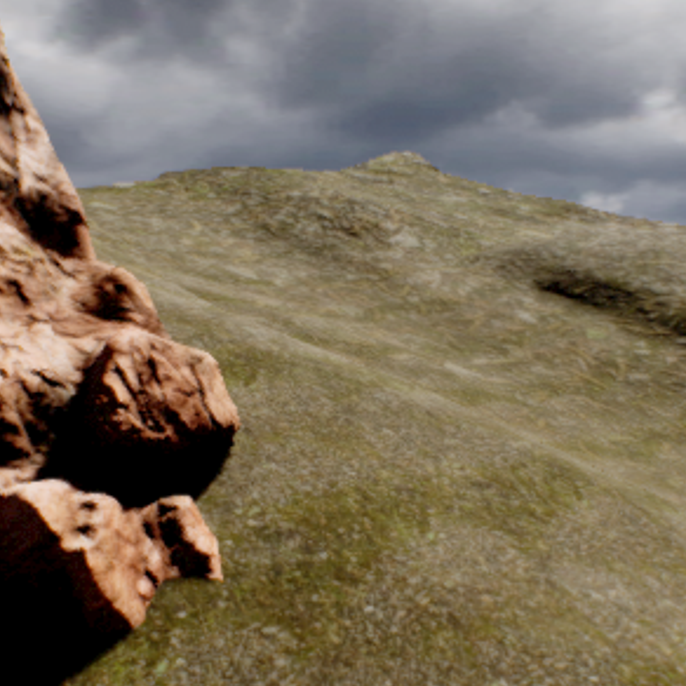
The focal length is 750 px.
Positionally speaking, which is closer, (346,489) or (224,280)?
(346,489)

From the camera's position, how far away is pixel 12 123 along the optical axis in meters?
10.3

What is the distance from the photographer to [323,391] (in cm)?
994

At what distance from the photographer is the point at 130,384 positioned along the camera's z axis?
267 inches

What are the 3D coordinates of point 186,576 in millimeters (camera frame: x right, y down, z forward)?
(-1323, 1998, 6353)

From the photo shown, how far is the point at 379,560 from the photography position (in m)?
6.89

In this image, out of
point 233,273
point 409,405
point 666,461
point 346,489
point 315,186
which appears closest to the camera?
point 346,489

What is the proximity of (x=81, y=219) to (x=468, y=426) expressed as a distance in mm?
5906

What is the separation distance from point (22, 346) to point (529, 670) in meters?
5.49

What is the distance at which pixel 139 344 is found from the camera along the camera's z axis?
7.08m

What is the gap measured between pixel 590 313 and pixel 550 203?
1189 inches

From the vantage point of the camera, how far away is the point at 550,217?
5013 cm

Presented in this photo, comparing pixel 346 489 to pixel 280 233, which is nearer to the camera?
pixel 346 489

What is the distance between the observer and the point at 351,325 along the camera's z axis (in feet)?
73.6

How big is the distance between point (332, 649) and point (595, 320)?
21.7 m

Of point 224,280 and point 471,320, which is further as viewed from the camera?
point 471,320

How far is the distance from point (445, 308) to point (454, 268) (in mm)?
5316

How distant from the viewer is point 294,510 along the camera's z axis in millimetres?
7287

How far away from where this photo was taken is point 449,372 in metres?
19.9

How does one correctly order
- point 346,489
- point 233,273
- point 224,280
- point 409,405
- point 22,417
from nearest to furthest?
point 22,417, point 346,489, point 409,405, point 224,280, point 233,273

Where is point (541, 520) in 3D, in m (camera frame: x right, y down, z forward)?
(2.33, 2.09, 8.65)

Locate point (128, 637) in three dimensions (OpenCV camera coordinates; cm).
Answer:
(-165, 228, 575)

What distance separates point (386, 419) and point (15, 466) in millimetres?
4661
